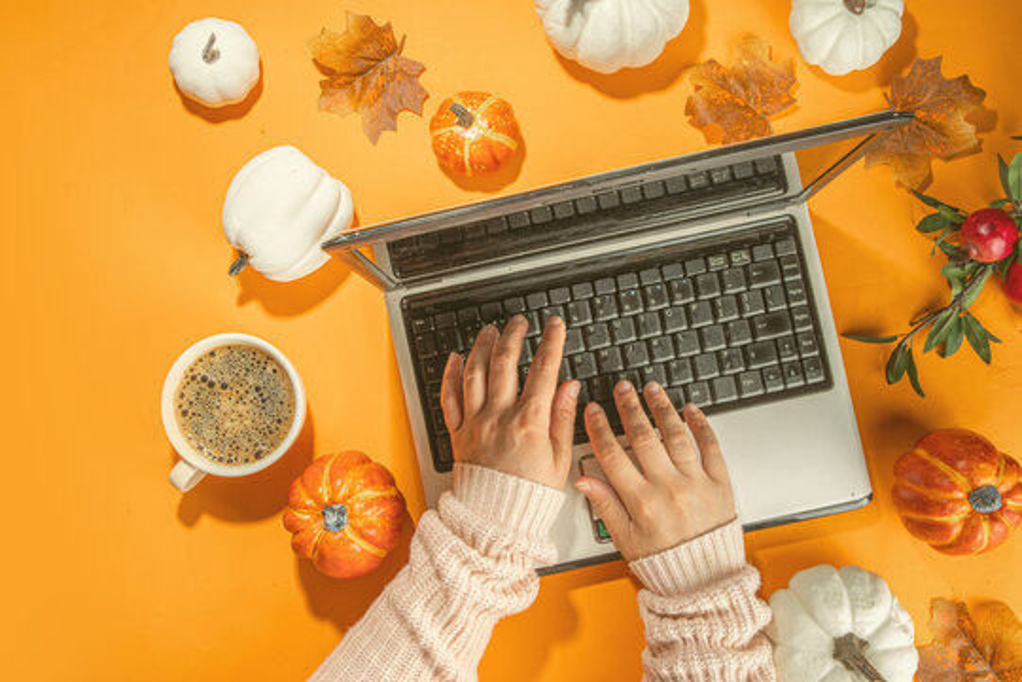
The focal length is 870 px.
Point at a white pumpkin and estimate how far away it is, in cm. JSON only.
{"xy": [284, 215], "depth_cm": 62.9}
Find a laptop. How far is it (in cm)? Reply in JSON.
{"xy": [648, 311], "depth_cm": 61.0}
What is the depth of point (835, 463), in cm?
62.6
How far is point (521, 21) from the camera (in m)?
0.699
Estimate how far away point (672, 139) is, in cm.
68.8
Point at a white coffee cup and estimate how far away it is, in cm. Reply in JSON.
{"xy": [180, 442], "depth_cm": 62.8}
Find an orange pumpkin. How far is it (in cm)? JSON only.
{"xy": [345, 514], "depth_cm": 62.5}
